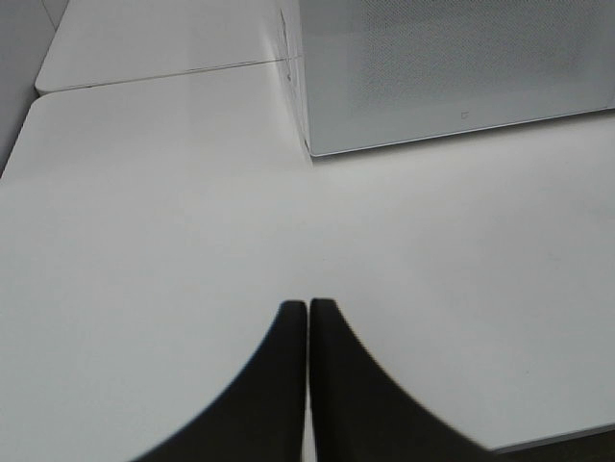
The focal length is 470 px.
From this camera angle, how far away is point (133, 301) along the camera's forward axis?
16.44 inches

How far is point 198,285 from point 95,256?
11.2 cm

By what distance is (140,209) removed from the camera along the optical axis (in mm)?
497

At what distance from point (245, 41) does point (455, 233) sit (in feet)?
1.599

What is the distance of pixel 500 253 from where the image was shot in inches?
16.70

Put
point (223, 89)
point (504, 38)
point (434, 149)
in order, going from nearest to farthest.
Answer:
point (504, 38)
point (434, 149)
point (223, 89)

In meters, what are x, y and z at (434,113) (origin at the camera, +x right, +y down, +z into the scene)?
(0.135, -0.102, 0.500)

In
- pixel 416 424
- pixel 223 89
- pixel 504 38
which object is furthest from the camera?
pixel 223 89

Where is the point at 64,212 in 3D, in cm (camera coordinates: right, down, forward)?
(-25.3, 0.2, 50.2)

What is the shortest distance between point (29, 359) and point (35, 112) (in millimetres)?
384

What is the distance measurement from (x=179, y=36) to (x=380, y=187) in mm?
488

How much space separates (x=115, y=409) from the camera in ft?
1.158

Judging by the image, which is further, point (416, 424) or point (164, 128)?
point (164, 128)

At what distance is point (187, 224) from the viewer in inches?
18.78

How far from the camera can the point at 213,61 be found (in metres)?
0.720

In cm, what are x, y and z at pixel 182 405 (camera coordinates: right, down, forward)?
(-9.1, 14.4, 35.1)

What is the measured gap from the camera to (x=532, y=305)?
38.7 cm

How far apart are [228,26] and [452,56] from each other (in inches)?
18.25

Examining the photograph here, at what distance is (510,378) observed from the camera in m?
0.348

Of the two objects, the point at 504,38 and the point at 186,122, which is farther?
the point at 186,122

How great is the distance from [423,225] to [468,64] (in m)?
0.164

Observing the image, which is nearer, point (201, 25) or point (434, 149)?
point (434, 149)

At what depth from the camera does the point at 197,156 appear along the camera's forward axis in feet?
1.812
